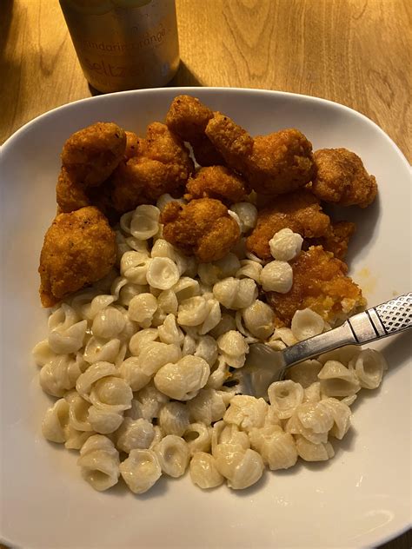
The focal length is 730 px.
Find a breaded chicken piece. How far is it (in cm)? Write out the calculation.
Position in the image: (264, 155)
Opposite edges: (206, 131), (313, 175)
Span in pixels = √((313 - 206)² + (175 - 131)²) = 116 px
Real span ≈ 6.3 cm
Depth = focal length · real span / span in pixels = 730 · 6.3 / 116 = 39.6 cm
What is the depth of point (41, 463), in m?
0.36
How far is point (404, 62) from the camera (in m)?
0.52
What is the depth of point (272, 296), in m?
0.40
